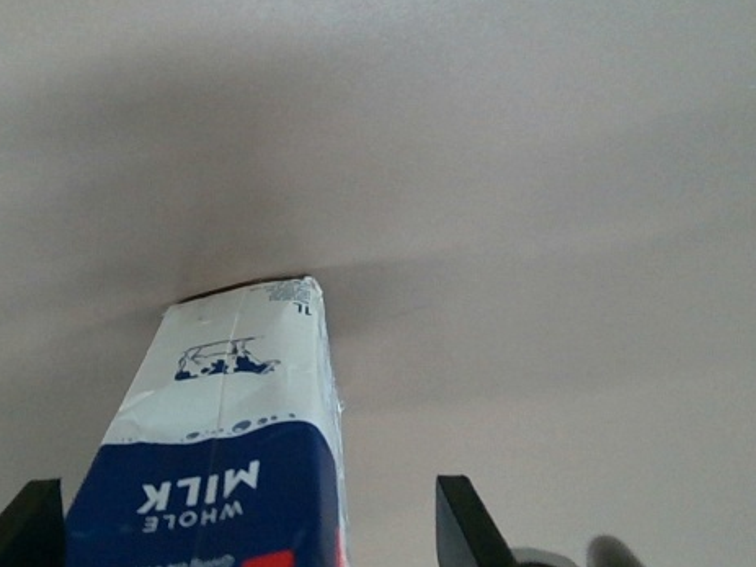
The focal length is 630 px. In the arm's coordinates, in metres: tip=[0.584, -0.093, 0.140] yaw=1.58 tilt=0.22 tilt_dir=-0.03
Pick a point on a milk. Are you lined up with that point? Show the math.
Milk: at (214, 515)
Spot straight below the gripper: (264, 315)
Error right in the image ~ -0.006 m
Error up in the image ~ 0.012 m (measured in the arm's xy plane; from this camera angle, the point appears below the landing spot)
Image right, in the arm's axes = (cos(yaw), sin(yaw)) = (cos(1.58), sin(1.58)) = (-0.009, 1.000)
Image up, in the arm's axes = (-sin(yaw), cos(yaw)) = (-1.000, -0.009)
Move = error right * image right + error up * image up = -0.006 * (-0.009, 1.000) + 0.012 * (-1.000, -0.009) = (-0.012, -0.006) m
New position = tip + move = (0.584, -0.093) + (-0.012, -0.006) = (0.572, -0.099) m
Length of the move = sqrt((-0.012)**2 + (-0.006)**2) = 0.013 m
Lined up (within 0.02 m)? 0.013 < 0.02, so yes
